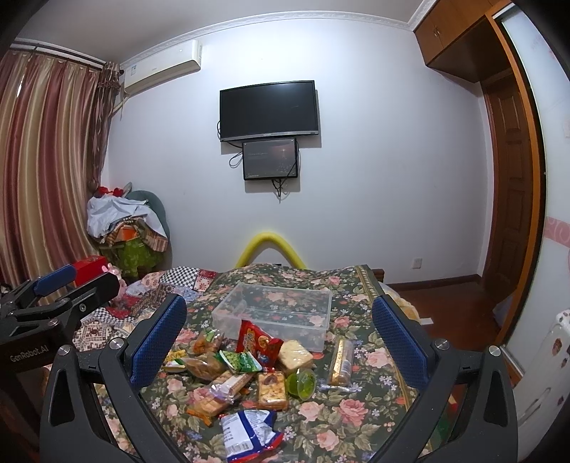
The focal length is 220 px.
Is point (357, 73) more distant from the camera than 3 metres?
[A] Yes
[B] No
[B] No
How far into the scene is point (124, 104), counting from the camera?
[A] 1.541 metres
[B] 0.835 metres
[A] 1.541 metres
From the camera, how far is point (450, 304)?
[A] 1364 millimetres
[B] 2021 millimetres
[A] 1364 millimetres
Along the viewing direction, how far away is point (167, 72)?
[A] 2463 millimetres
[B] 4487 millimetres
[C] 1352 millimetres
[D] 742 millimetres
[C] 1352 millimetres
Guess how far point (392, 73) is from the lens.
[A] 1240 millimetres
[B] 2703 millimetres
[A] 1240 millimetres
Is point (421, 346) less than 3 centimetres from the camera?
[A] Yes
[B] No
[B] No
